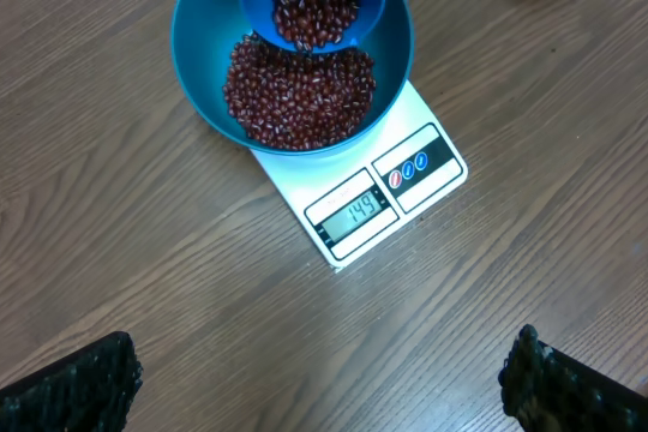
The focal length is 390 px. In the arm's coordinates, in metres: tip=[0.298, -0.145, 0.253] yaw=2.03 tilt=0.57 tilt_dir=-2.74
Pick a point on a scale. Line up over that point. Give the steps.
Scale: pixel (425, 180)
Where the gripper would land: (317, 286)
Error right in the picture ~ 0.096 m
Error up in the picture ~ 0.095 m
Picture right, in the arm's axes = (cos(yaw), sin(yaw)) = (cos(2.03), sin(2.03)) = (-0.443, 0.896)
Picture up, in the arm's axes = (-sin(yaw), cos(yaw)) = (-0.896, -0.443)
Move = error right * picture right + error up * picture up = 0.096 * (-0.443, 0.896) + 0.095 * (-0.896, -0.443) = (-0.128, 0.044) m
Target = tip + move = (0.298, -0.145) + (-0.128, 0.044) = (0.170, -0.101) m
Distance to move = sqrt((-0.128)**2 + 0.044**2) = 0.135 m
Lined up to begin with (within 0.02 m)? 0.135 >= 0.02, so no
